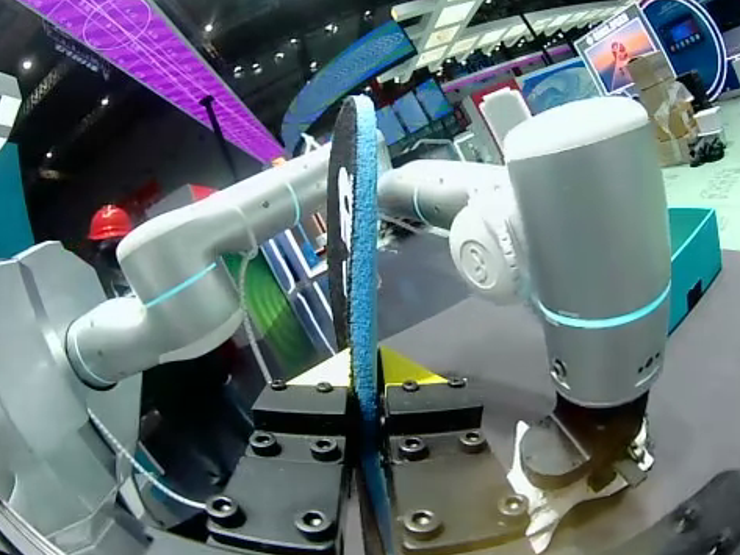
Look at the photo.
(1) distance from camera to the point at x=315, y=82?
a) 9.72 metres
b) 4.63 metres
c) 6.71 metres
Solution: c) 6.71 metres
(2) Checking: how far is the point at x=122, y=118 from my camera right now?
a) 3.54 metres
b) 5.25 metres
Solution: b) 5.25 metres
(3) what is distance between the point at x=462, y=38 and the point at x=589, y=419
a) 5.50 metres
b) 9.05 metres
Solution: b) 9.05 metres
